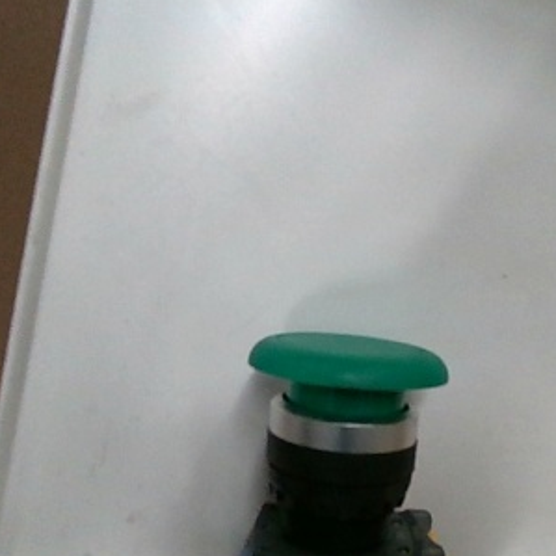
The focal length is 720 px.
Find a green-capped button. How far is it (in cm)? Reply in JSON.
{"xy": [348, 378], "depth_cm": 12.6}
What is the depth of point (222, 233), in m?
0.156
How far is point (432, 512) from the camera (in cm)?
17.1
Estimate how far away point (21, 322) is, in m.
0.154
